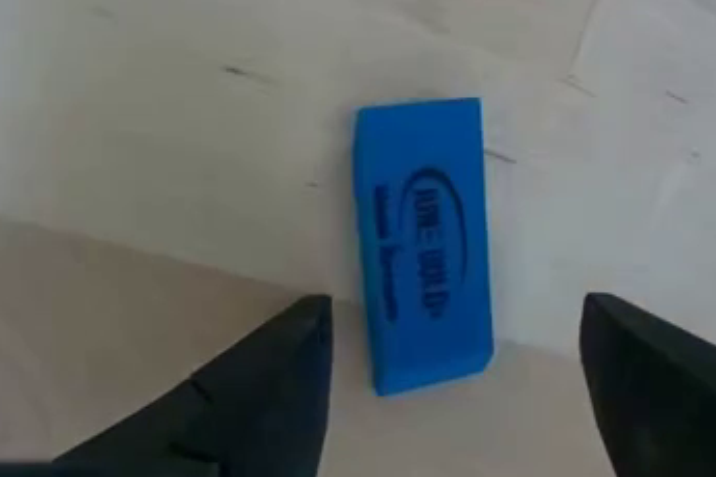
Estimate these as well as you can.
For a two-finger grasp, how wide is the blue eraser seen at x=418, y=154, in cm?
2.1 centimetres.
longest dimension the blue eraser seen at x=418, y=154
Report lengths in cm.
4.6 centimetres.
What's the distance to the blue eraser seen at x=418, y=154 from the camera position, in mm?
105 millimetres.
